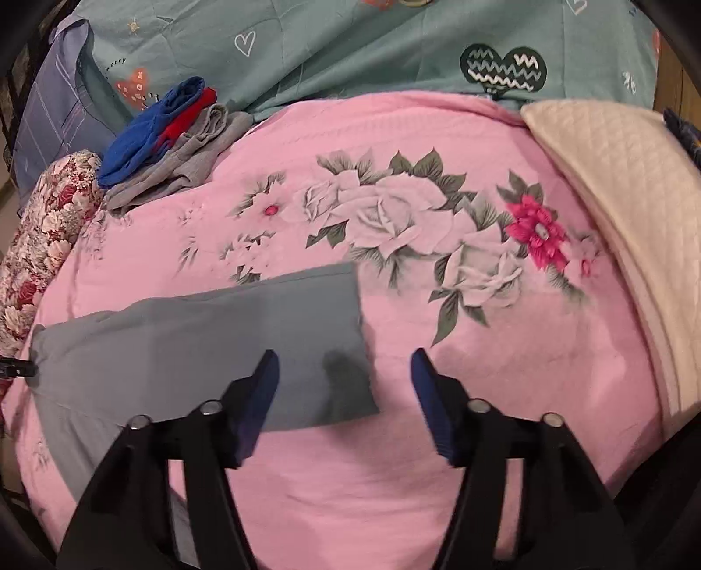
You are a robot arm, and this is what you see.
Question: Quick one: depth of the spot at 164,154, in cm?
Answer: 28.9 cm.

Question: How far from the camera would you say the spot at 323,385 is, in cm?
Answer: 15.5 cm.

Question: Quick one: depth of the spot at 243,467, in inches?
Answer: 5.1 in.

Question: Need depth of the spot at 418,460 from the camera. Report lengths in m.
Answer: 0.121 m.

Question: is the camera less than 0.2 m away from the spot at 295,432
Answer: Yes.

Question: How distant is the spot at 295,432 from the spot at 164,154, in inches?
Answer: 15.3 in.

